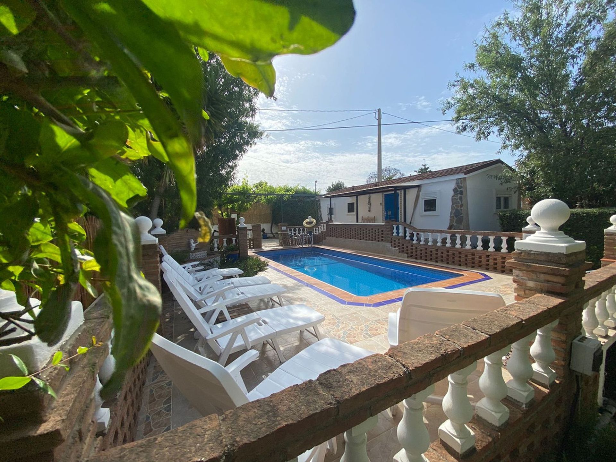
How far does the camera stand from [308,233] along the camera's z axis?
15.8 metres

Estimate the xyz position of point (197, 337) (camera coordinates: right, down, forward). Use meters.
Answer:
(-1.64, 1.59, 4.13)

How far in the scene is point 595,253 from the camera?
777cm

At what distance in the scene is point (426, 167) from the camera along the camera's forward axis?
38.7 meters

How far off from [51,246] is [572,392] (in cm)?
339

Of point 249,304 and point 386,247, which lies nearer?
point 249,304

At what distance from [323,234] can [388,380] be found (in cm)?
1482

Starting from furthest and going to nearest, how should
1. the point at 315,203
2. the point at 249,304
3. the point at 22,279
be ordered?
1. the point at 315,203
2. the point at 249,304
3. the point at 22,279

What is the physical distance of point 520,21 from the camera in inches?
408

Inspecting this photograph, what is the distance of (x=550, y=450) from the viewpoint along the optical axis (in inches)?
82.0

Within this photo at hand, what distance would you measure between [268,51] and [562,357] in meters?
3.04

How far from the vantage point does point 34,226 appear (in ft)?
1.44

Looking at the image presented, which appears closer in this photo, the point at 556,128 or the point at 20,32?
the point at 20,32

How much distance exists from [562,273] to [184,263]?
8.02m

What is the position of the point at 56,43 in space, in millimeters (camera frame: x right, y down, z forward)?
(-231, -173, 255)

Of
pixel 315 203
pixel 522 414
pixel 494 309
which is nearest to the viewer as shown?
pixel 522 414

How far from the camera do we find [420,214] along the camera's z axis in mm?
13344

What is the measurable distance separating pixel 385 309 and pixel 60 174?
5.55m

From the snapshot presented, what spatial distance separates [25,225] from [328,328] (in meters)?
4.52

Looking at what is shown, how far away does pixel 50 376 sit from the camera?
855mm

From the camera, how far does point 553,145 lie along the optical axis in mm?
9695

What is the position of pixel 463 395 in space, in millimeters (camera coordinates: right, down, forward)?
(875, 925, 1555)

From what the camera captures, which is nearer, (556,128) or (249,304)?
(249,304)
